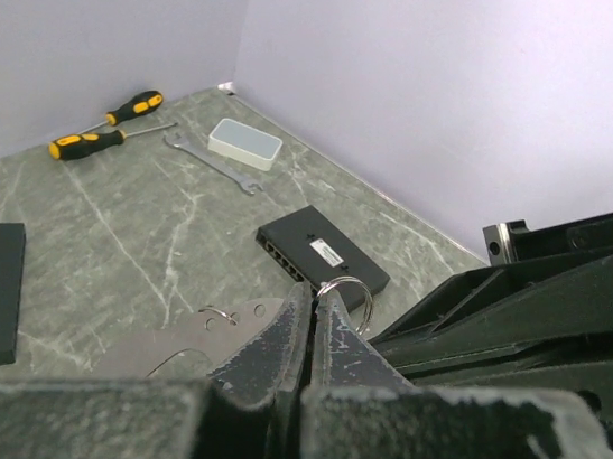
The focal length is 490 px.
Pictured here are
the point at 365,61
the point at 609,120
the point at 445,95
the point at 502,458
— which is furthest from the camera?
the point at 365,61

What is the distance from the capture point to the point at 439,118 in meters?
0.75

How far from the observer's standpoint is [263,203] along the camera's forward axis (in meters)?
0.71

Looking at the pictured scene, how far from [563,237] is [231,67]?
841 mm

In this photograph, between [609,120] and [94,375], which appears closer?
[94,375]

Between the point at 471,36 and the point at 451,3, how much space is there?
2.08 inches

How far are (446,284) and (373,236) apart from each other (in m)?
0.54

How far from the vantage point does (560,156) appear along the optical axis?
67.5 centimetres

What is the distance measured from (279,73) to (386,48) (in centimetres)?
21.6

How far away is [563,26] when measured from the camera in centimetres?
60.3

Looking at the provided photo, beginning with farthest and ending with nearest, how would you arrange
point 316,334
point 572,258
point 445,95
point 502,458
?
point 445,95, point 572,258, point 316,334, point 502,458

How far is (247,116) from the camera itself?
867 mm

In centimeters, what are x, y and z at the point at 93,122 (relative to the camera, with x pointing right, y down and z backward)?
(-31.0, -15.6, -73.0)

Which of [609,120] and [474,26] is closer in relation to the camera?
[609,120]

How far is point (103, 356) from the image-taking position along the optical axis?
0.47 m

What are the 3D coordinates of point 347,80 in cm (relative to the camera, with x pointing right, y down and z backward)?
(7.1, -25.0, -81.1)

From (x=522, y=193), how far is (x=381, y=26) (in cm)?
33.7

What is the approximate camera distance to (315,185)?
780 mm

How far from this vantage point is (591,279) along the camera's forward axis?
13.0 cm

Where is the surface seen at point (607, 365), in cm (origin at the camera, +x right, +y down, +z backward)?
(8.4, 3.8, -12.8)

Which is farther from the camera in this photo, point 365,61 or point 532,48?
point 365,61

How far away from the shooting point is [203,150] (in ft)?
2.50

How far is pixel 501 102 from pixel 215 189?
1.423 ft
